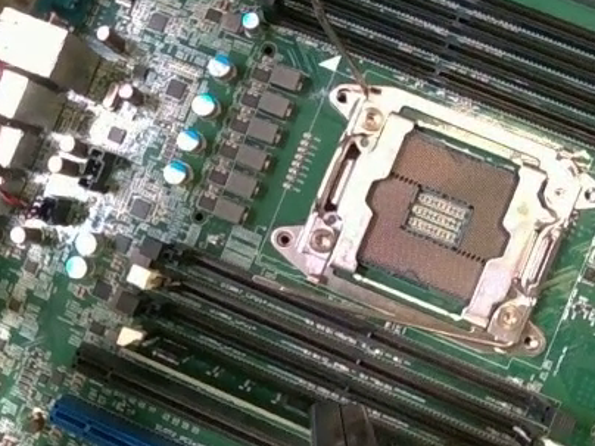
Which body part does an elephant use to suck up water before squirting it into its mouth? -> An elephant uses its trunk to suck up water.
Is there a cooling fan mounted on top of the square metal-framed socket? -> No, the socket is uncovered and has no fan on it.
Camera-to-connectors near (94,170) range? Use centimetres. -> 21.0 centimetres
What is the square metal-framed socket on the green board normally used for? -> Holding a computer processor
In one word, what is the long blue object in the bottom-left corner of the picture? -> Slot
